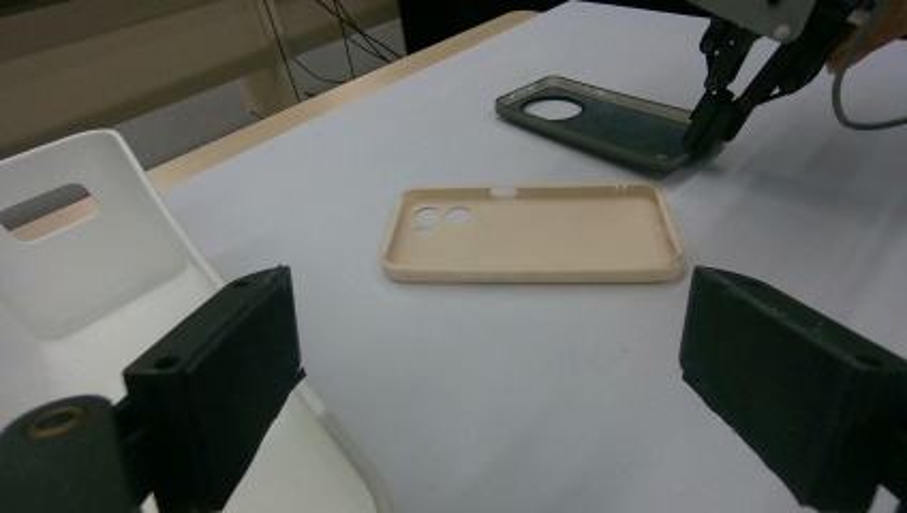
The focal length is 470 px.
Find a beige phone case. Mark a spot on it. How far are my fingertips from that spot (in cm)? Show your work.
Where the fingertips would meet: pixel (492, 287), depth ≈ 11.4 cm
Beige phone case: pixel (535, 231), depth ≈ 29.0 cm
Ahead = object depth - fingertip depth = 29.0 - 11.4 = 17.6 cm
Right of the fingertips ≈ 4.2 cm
Down from the fingertips ≈ -2.3 cm
Distance = sqrt(ahead^2 + right^2 + down^2) = sqrt(17.6^2 + 4.2^2 + (-2.3)^2) = 18.2 cm
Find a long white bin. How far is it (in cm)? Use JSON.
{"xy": [73, 234], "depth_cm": 24.6}
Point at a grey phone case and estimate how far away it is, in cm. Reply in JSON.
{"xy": [610, 120], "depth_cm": 37.5}
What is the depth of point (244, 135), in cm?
49.1
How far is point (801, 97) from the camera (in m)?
0.384
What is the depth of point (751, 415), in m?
0.079
